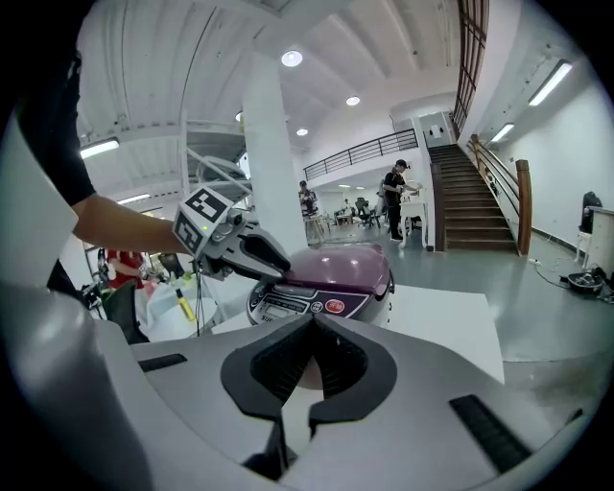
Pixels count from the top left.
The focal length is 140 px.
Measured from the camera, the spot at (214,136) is 33 inches away.
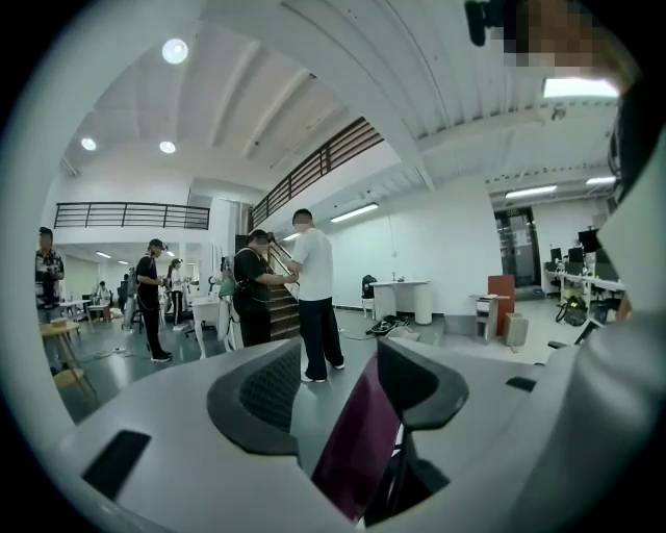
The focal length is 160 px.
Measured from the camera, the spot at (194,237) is 157 inches away.
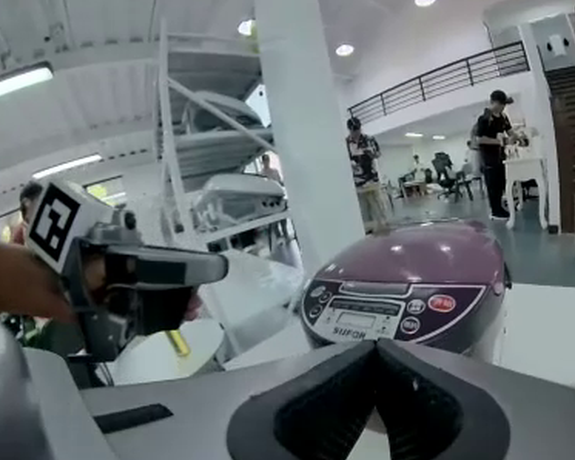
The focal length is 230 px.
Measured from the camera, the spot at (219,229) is 43 inches away.
